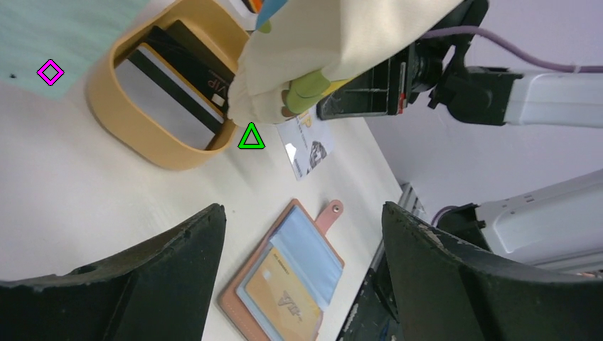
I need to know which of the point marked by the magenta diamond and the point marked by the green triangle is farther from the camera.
the point marked by the green triangle
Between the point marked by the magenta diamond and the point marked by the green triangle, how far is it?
0.208 meters
